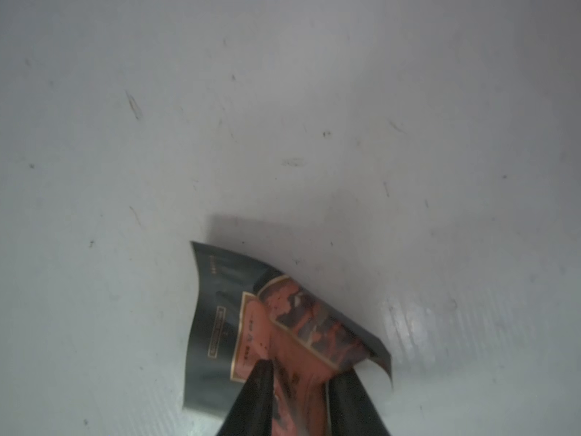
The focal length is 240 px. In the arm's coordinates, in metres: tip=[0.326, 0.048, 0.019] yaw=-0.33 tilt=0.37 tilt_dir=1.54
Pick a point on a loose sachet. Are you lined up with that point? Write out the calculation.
Loose sachet: pixel (260, 320)
Going straight down, the gripper lands at: (289, 364)
Error right in the image ≈ -0.009 m
Error up in the image ≈ 0.020 m
Image right, in the arm's axes = (cos(yaw), sin(yaw)) = (cos(-0.33), sin(-0.33)) = (0.946, -0.324)
Image up, in the arm's axes = (-sin(yaw), cos(yaw)) = (0.324, 0.946)
Move = error right × image right + error up × image up = -0.009 × (0.946, -0.324) + 0.020 × (0.324, 0.946) = (-0.002, 0.022) m
New position = tip + move = (0.326, 0.048) + (-0.002, 0.022) = (0.324, 0.070) m
Distance to move = √((-0.002)² + 0.022²) = 0.022 m
Lined up (within 0.02 m)? 0.022 ≥ 0.02, so no
